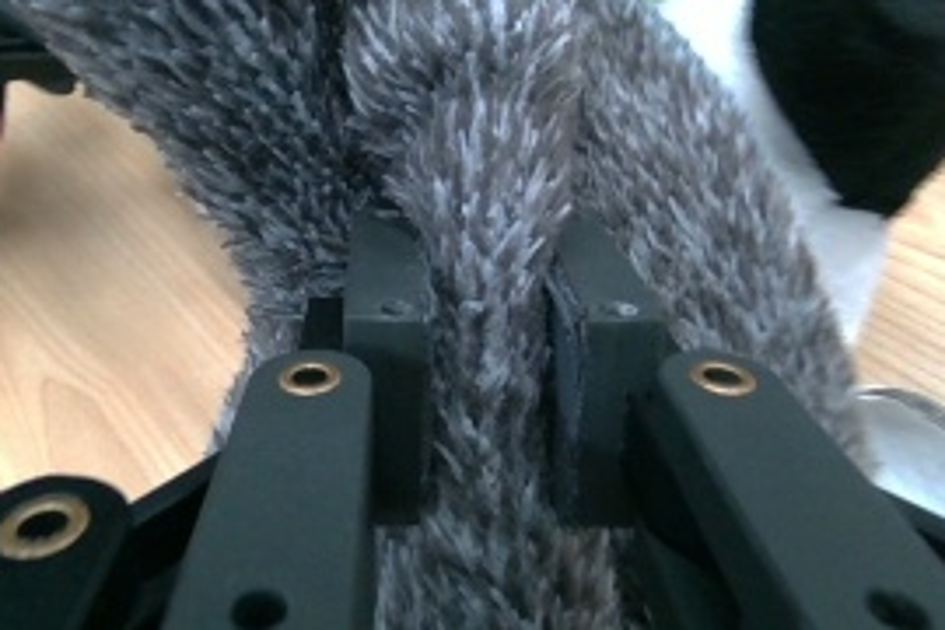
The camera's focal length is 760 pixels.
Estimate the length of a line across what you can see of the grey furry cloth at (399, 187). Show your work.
Actual size: about 6.9 cm
Opposite edges: (247, 278), (668, 28)
Size in pixels = sqrt((668 - 247)^2 + (278 - 28)^2) = 490 px
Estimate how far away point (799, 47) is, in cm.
14.2
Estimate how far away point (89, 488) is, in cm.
6.1
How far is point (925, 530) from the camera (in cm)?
6.1
